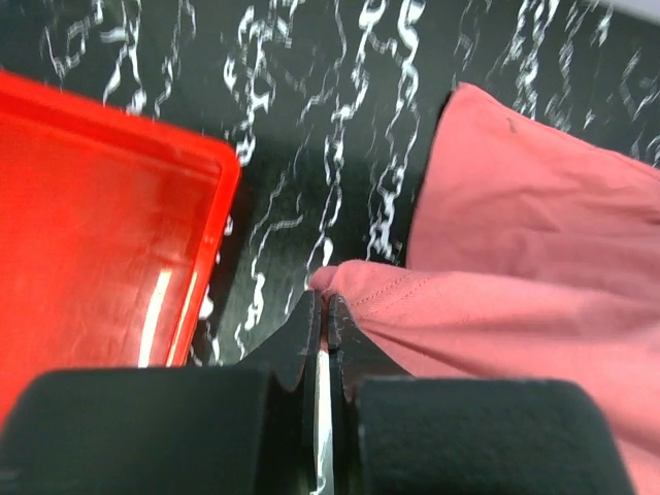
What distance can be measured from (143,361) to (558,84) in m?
0.510

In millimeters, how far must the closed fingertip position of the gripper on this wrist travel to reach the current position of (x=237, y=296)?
252

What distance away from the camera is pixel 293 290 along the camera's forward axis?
393mm

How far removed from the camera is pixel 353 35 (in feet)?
1.310

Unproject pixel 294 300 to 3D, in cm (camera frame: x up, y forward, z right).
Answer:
(-4.8, 39.3, -3.6)

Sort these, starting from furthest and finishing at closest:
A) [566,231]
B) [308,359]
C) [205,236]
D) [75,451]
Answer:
[566,231] > [205,236] > [308,359] > [75,451]

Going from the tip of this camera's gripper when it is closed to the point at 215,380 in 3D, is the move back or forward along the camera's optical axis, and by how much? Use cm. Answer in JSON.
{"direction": "back", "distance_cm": 11.6}

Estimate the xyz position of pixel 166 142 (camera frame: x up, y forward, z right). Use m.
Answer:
(0.081, 0.299, -0.123)

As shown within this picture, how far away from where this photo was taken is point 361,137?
1.316 feet

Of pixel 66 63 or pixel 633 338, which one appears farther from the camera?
pixel 66 63

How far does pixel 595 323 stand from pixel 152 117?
0.424 m

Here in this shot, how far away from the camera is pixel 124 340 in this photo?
1.195 ft

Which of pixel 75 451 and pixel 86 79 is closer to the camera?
pixel 75 451

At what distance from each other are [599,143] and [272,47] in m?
0.366

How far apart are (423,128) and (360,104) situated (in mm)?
69

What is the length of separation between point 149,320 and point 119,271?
0.052m

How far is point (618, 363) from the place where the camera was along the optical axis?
315 millimetres

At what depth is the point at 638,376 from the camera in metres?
0.315

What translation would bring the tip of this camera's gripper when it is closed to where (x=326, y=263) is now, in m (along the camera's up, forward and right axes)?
(0.007, 0.248, -0.003)

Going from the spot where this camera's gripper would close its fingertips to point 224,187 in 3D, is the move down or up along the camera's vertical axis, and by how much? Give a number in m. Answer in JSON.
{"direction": "up", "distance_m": 0.068}

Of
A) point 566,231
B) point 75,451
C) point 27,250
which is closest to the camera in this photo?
point 75,451

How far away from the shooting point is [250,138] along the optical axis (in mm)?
386

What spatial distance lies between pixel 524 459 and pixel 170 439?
26 millimetres

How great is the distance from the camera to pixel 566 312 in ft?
1.027

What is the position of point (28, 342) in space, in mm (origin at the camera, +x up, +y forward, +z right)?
(-81, 353, -270)

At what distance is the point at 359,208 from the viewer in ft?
1.317

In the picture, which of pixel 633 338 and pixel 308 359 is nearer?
pixel 308 359
